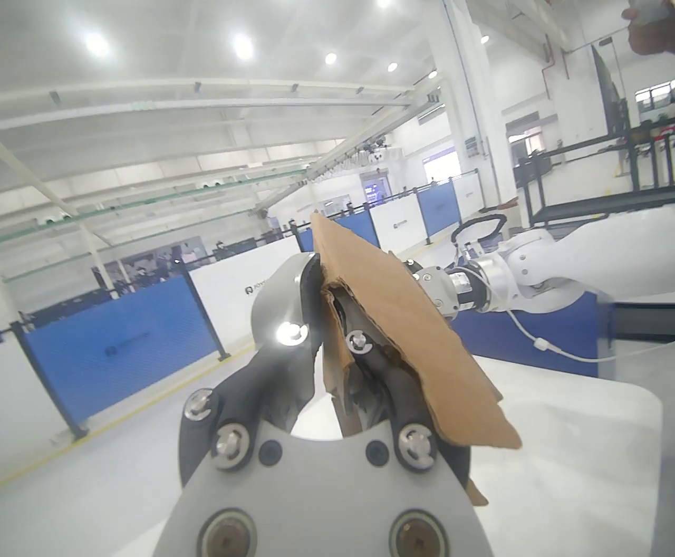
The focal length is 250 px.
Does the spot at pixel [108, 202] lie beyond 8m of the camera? No.
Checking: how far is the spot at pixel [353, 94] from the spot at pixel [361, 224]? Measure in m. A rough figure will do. Roughly 3.49m.
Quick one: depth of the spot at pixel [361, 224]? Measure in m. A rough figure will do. Somewhere near 4.12m.
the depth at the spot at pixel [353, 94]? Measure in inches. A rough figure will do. Estimated at 216in.
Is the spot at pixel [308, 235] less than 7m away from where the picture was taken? Yes.
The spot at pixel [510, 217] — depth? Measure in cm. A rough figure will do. Maybe 96cm.
